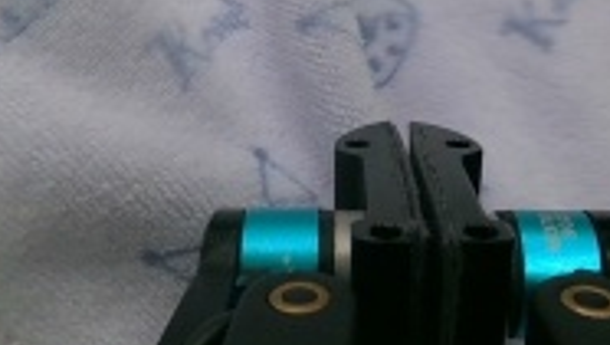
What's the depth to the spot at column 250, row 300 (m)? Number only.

0.074

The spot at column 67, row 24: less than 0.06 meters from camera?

no

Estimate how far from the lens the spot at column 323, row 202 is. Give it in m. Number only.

0.118

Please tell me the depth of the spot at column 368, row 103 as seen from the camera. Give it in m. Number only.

0.123

